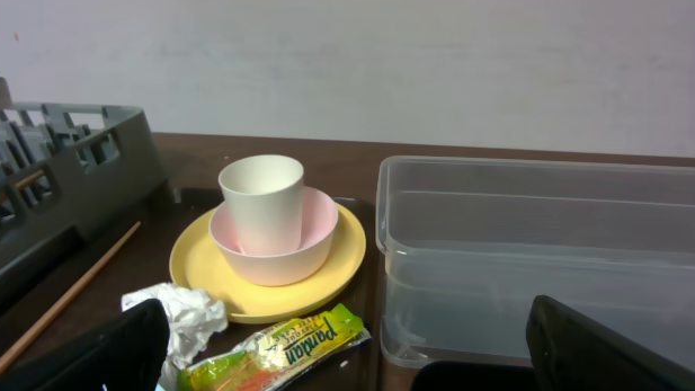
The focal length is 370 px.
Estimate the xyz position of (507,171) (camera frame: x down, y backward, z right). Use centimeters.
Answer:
(-2.0, -31.7, 13.8)

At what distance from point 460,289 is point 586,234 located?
202 millimetres

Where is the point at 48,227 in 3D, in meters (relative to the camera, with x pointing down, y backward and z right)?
(0.030, -0.342, -0.286)

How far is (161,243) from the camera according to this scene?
38.0 centimetres

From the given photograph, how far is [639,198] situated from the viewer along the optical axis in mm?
322

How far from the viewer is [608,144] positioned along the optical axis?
0.574 m

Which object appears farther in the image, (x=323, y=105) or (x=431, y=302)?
(x=323, y=105)

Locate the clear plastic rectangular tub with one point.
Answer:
(525,233)

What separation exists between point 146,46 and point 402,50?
414mm

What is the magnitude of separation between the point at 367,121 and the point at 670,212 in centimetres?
40.1

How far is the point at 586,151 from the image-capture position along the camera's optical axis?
23.00 inches

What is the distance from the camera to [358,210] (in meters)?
0.434

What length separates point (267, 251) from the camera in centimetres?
32.8

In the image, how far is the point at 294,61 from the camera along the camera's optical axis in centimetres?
57.2

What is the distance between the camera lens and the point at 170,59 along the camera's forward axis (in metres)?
0.595

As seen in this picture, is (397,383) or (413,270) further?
(397,383)

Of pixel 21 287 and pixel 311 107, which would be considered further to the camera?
pixel 311 107

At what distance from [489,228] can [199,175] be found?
391 millimetres
